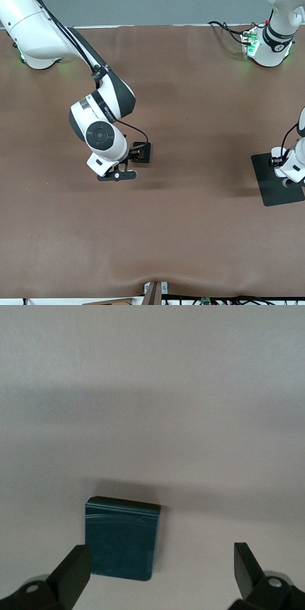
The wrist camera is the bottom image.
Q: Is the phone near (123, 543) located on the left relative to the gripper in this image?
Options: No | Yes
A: Yes
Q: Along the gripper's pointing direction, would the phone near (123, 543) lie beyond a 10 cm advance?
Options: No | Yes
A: No
